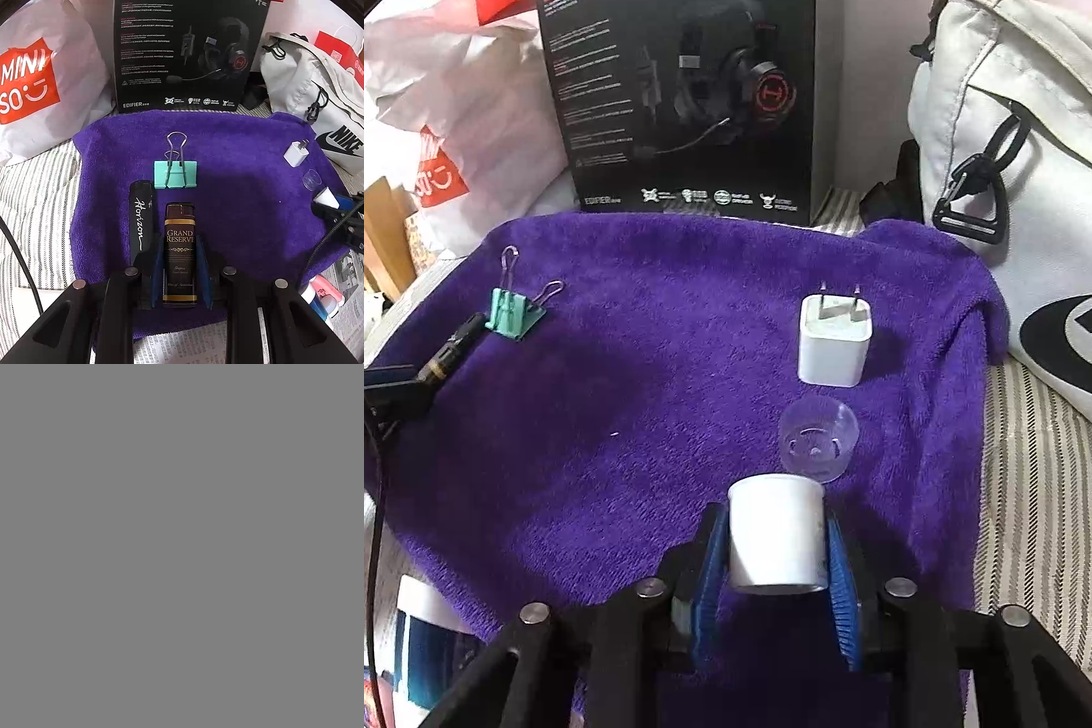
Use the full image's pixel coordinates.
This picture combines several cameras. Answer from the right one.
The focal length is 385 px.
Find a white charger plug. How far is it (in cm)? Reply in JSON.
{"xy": [835, 346], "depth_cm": 14.2}
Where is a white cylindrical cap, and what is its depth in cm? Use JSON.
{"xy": [775, 536], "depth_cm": 9.9}
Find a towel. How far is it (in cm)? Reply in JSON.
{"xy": [641, 397], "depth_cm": 16.0}
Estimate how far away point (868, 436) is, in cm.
14.6
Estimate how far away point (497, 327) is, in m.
0.189
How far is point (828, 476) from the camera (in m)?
0.137
